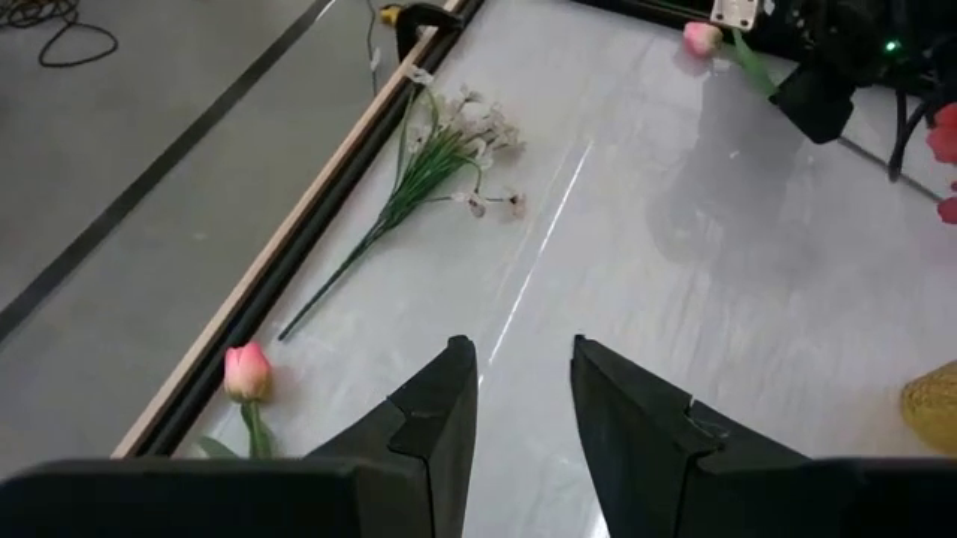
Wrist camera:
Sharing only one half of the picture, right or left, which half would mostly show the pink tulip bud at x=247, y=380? left
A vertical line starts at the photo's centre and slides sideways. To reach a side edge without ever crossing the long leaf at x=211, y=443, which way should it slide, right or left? right
